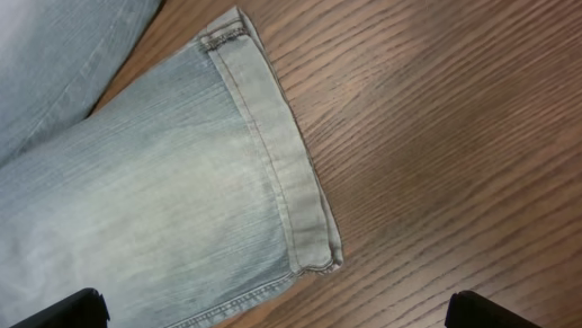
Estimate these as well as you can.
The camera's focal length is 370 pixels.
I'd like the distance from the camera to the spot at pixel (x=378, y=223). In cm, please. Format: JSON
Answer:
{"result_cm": 26.2}
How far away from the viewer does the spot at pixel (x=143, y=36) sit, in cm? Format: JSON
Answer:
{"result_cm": 28.4}
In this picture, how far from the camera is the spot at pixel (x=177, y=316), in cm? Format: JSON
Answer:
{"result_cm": 29.9}
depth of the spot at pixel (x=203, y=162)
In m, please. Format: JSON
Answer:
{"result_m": 0.283}
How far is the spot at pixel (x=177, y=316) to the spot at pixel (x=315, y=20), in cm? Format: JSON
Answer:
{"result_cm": 25.7}
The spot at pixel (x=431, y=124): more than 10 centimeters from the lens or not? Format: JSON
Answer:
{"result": true}
